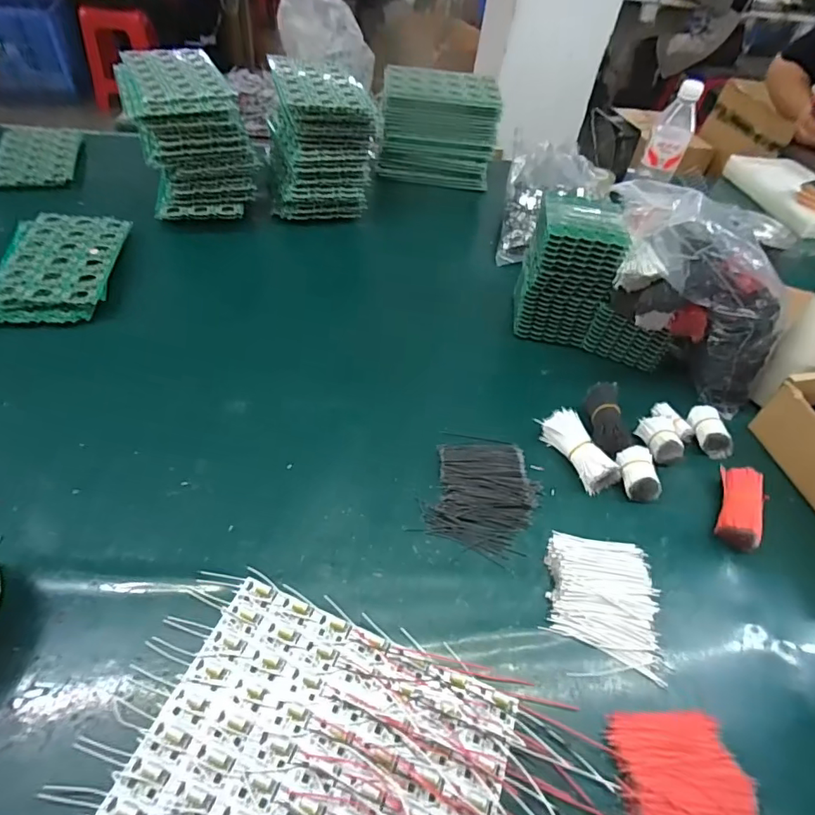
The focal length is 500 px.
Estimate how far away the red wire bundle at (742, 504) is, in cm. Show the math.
Endpoints: (745, 467), (736, 549)
Actual size: about 8.6 cm
Apparent size = sqrt((745 - 736)^2 + (549 - 467)^2) = 82 px
Distance from the camera = focal length * actual size / apparent size = 500 * 8.6 / 82 = 52.4 cm
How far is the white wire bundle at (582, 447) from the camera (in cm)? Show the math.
Endpoints: (549, 415), (606, 488)
Actual size: about 10.2 cm
Apparent size = sqrt((606 - 549)^2 + (488 - 415)^2) = 93 px
Distance from the camera = focal length * actual size / apparent size = 500 * 10.2 / 93 = 54.8 cm
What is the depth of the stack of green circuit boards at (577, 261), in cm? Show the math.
Endpoints: (592, 199), (546, 343)
Actual size: about 20.0 cm
Apparent size = sqrt((592 - 546)^2 + (343 - 199)^2) = 151 px
Distance from the camera = focal length * actual size / apparent size = 500 * 20.0 / 151 = 66.2 cm
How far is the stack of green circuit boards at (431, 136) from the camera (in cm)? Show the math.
Endpoints: (379, 103), (499, 120)
Actual size: about 22.5 cm
Apparent size = sqrt((499 - 379)^2 + (120 - 103)^2) = 121 px
Distance from the camera = focal length * actual size / apparent size = 500 * 22.5 / 121 = 93.0 cm
